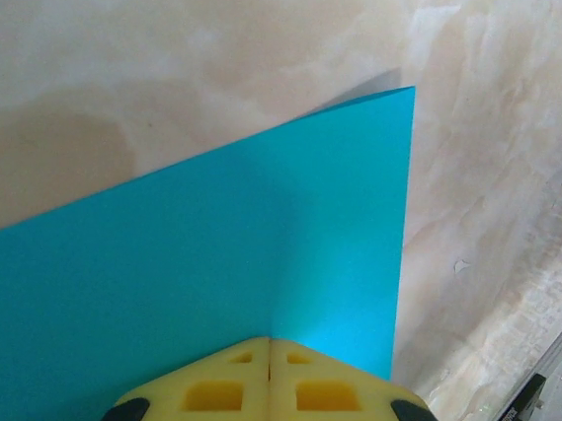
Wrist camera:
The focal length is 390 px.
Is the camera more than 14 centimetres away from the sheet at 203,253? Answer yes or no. No.
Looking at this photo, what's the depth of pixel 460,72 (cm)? About 11.2 centimetres.
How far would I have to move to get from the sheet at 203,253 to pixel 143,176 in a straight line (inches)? About 0.8 inches.
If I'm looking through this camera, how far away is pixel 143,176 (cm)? About 5.9 centimetres.
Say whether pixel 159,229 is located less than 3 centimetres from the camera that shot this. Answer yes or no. No.
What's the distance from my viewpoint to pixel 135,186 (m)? About 0.059 metres.
